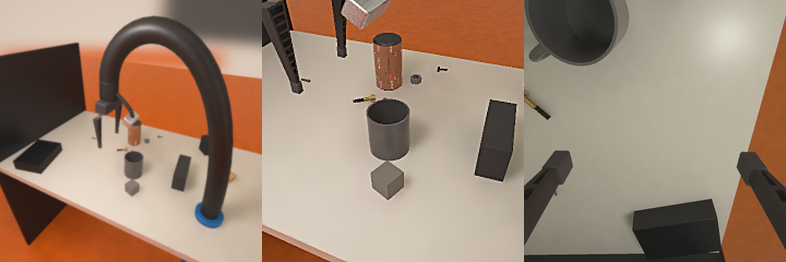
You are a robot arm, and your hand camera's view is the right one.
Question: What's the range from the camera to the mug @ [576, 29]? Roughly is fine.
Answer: That's 25 cm.

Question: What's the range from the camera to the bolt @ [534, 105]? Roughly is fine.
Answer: That's 29 cm.

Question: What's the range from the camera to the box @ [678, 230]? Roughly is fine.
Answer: That's 40 cm.

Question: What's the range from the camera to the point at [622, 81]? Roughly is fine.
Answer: That's 29 cm.

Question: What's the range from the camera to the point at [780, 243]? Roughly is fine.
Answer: That's 163 cm.

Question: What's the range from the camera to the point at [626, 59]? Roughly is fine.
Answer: That's 27 cm.

